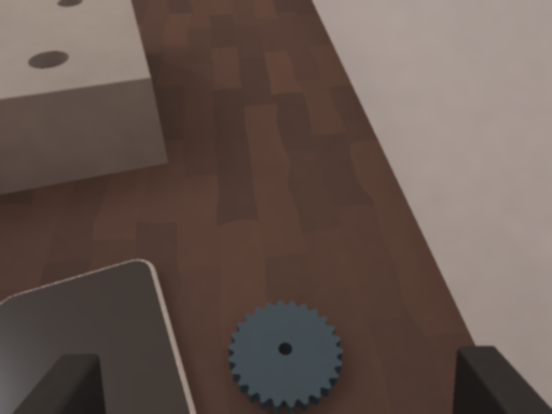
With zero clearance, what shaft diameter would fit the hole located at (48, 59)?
roughly 24 mm
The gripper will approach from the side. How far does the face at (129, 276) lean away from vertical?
roughly 90°
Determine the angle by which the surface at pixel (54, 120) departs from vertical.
roughly 0°
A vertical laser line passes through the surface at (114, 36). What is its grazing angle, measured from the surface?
roughly 90°
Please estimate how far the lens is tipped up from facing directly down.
roughly 46°
